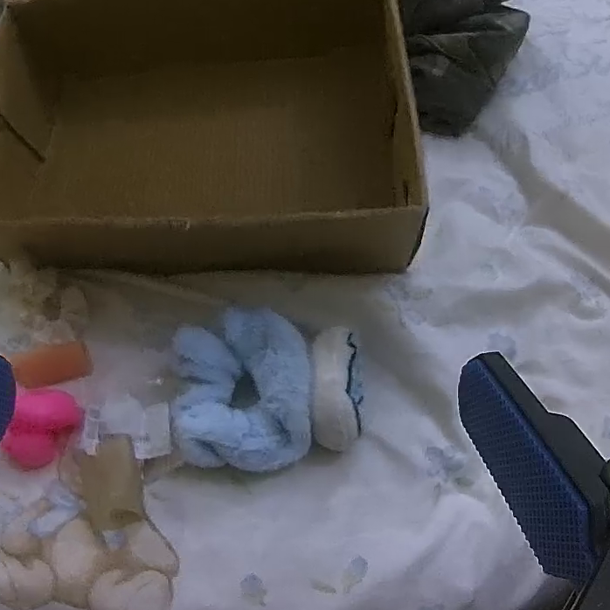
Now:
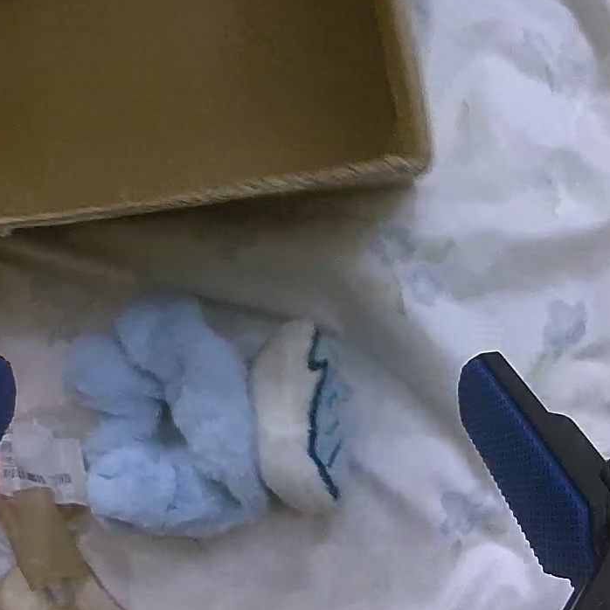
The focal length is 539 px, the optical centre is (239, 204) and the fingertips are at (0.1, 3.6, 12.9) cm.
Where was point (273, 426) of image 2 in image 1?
[326, 373]
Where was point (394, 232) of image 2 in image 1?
[396, 283]
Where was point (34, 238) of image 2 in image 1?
[142, 273]
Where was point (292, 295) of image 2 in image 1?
[329, 318]
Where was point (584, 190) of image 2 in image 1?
[512, 272]
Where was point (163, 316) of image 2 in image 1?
[251, 313]
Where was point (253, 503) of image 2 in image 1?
[303, 438]
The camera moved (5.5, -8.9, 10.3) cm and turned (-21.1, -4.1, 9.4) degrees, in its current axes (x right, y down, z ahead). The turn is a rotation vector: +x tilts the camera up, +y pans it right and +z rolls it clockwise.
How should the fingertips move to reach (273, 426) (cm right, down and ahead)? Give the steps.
In image 1: (326, 373)
Lens distortion: large, but it has little effect on this depth
Corrected for the turn = (326, 373) rotated by (21.1, 4.1, -9.4) degrees = (372, 152)
Shift in y = 152 - 426 = -274 px
Pixels from centre = 152 - 204 = -52 px
Depth = (focal length · move down - pixels from centre · move ahead) / shift = (539 · (-8.9) - (-52) · 10.3) / (-274) = (-4797.1 - (-535.6)) / (-274) = -4261.5 / (-274) = 15.6 cm
Right of the camera ≈ 1.1 cm
Down from the camera ≈ 6.8 cm
From the fingertips = (right, down, depth) - fingertips = (1.1, 6.8, 15.6) - (0.1, 3.6, 12.9) = (1.0, 3.2, 2.7) cm
Would the fingertips close on that exact spot? no
